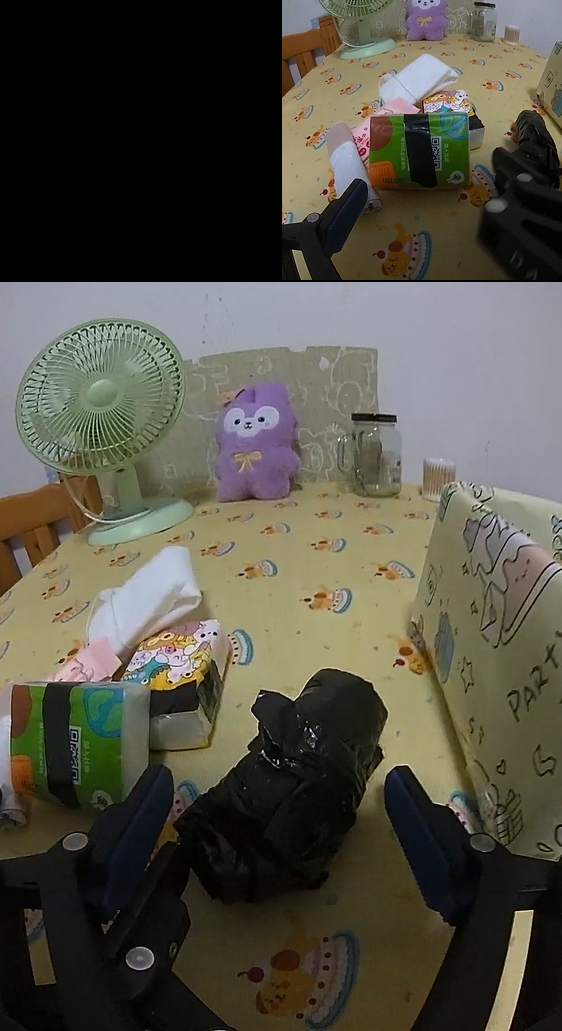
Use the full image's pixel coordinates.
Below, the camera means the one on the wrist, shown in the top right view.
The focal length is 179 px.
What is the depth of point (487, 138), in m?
0.178
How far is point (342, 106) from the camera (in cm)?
22.7
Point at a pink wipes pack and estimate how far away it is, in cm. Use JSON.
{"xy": [362, 137], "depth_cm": 16.1}
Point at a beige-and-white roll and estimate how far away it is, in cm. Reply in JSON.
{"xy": [345, 157], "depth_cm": 13.3}
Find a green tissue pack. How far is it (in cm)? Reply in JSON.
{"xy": [420, 151], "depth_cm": 12.0}
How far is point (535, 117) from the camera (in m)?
0.153
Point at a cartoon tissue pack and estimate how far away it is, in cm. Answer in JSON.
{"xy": [449, 102], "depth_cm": 18.4}
